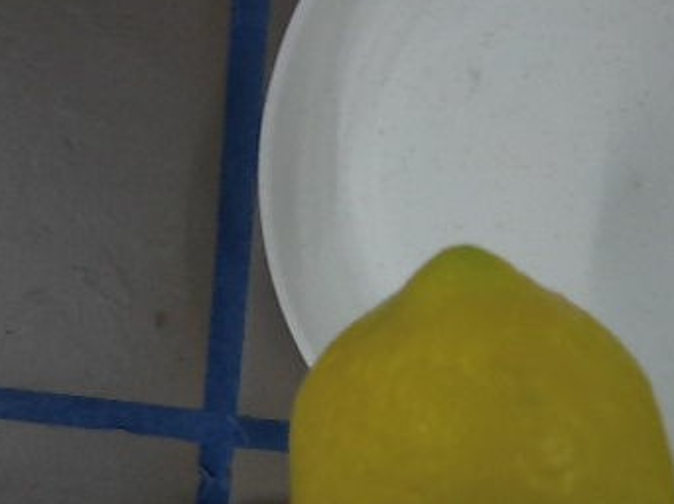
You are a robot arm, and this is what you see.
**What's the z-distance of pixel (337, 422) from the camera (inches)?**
Around 4.9 inches.

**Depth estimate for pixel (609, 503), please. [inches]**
I'd say 4.4 inches.

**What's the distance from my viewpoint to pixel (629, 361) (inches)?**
The depth is 5.0 inches.

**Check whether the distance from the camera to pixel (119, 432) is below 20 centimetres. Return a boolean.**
False

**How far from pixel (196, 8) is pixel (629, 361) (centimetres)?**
The distance is about 15.9 centimetres.

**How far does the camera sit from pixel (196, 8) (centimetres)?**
Looks like 24.1 centimetres.

